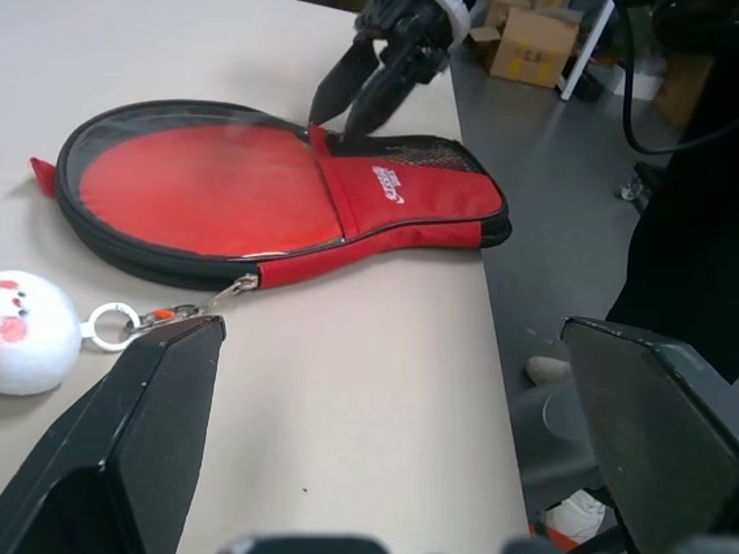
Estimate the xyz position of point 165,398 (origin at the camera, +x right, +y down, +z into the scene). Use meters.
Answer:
(-0.028, 0.017, 0.070)

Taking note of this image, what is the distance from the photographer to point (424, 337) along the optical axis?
255mm

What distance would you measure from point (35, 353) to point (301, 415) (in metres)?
0.099

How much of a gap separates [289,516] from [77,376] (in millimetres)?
95

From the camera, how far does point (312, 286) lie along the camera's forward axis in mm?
263

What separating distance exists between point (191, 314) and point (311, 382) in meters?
0.062

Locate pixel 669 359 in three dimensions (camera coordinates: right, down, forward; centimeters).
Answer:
(4.2, 1.2, 7.4)

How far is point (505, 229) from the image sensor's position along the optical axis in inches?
13.40

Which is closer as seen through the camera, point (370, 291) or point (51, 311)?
point (51, 311)

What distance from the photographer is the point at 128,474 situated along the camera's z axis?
0.194 ft

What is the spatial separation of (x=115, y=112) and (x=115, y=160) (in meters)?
0.046

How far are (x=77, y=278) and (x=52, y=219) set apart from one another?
47 mm

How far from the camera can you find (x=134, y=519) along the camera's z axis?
60mm

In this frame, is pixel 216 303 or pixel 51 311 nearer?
pixel 51 311

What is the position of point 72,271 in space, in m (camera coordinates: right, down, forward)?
(-0.136, -0.003, 0.231)

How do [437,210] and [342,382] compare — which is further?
[437,210]

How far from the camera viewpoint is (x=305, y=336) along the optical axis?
23.6 cm

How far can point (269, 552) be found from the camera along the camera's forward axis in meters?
0.047

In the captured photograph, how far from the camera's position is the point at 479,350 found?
25.8 centimetres

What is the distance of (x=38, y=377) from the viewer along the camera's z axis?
17.5 cm

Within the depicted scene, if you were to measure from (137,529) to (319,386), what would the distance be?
159mm

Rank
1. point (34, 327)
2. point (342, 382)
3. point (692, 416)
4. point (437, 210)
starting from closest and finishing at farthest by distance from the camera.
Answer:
point (692, 416)
point (34, 327)
point (342, 382)
point (437, 210)

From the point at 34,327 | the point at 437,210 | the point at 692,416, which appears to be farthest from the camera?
the point at 437,210
